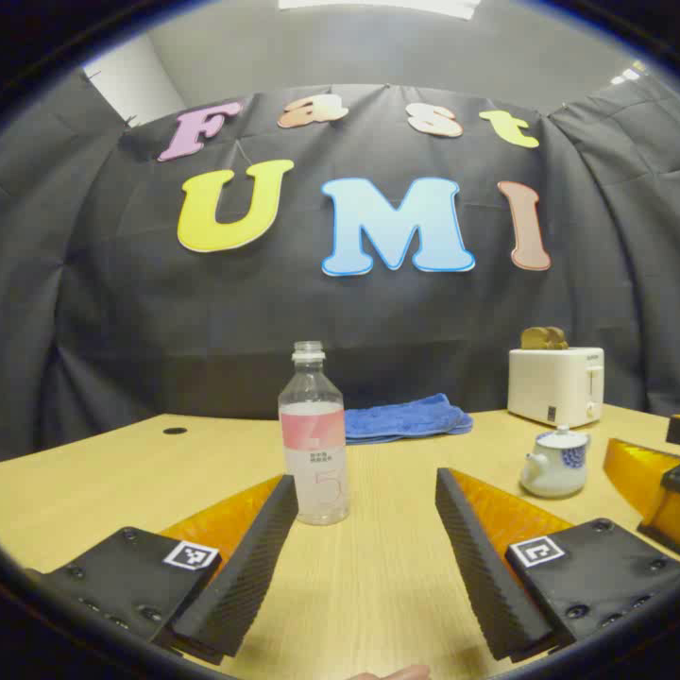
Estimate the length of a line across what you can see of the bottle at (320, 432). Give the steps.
True size ≈ 6.3 cm
Opposite edges: (282, 435), (345, 431)
Apparent size = √((345 - 282)² + (435 - 431)²) = 63 px
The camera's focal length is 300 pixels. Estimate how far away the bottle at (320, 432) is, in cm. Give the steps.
Depth = focal length · true size / apparent size = 300 · 6.3 / 63 = 30.0 cm
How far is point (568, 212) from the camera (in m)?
0.77
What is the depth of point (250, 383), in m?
0.75
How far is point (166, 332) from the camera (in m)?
0.75
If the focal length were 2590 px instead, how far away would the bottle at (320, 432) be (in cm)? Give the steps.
Depth = focal length · true size / apparent size = 2590 · 6.3 / 63 = 259.0 cm
